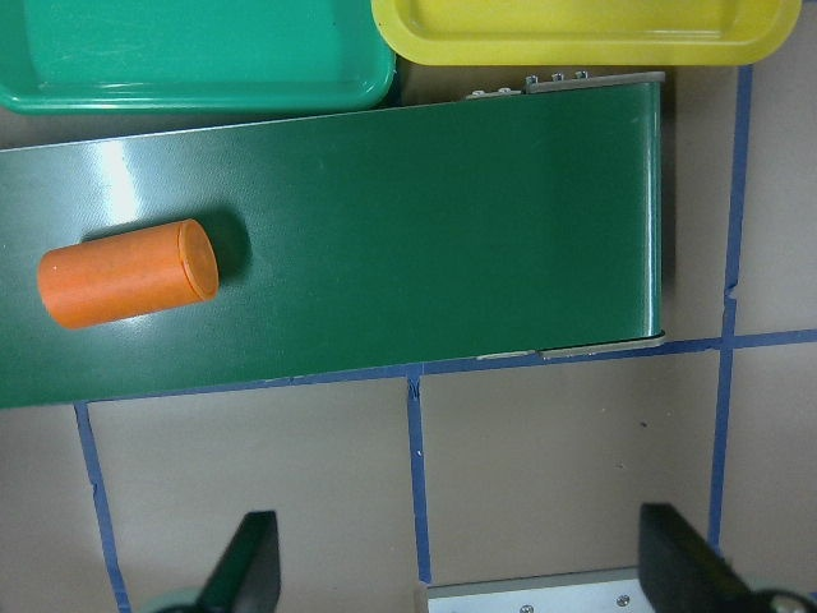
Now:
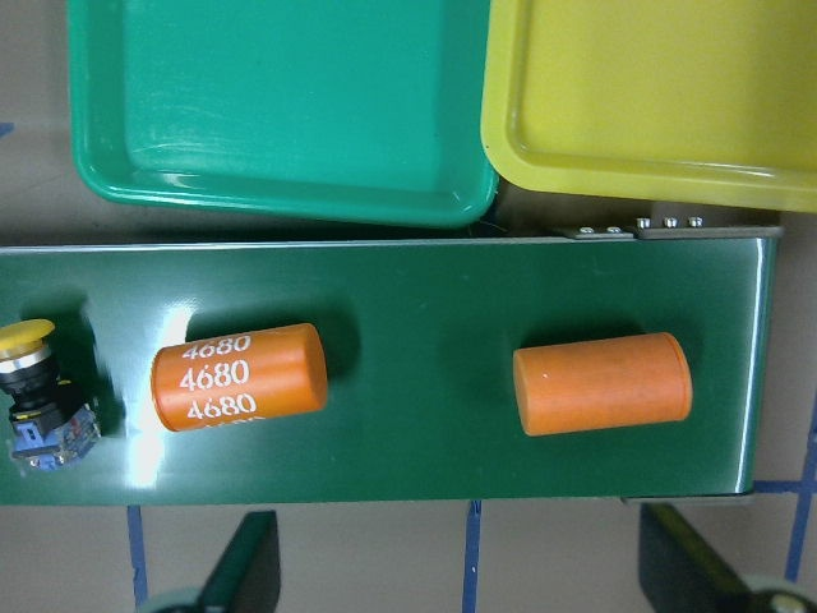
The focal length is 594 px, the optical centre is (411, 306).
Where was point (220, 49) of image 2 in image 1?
out of view
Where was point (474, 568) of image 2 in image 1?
[419, 453]
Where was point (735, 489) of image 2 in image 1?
[647, 333]
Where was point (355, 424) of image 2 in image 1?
[276, 303]
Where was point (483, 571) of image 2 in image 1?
[429, 456]
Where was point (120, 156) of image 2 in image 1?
[26, 70]
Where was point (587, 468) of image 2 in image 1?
[502, 325]
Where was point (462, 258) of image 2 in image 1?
[360, 128]
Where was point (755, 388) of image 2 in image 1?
[652, 233]
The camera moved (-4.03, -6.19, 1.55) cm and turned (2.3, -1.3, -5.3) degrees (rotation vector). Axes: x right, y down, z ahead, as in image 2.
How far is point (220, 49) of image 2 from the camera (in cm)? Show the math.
Match in image 1: out of view, so can't triangulate
Depth by eye ~ 35.8 cm
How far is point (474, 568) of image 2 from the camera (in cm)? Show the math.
Match in image 1: (419, 453)
Lens distortion: small
Without the rotation = (419, 453) rotated by (-2.3, 1.3, 5.3) degrees = (418, 479)
Shift in y = 479 - 568 = -89 px
Pixels from centre = 479 - 306 = 173 px
Depth = (focal length * move down - pixels from centre * move ahead) / shift = (594 * (-6.19) - 173 * 1.55) / (-89) = (-3676.86 - 268.15) / (-89) = -3945.01 / (-89) = 44.3 cm
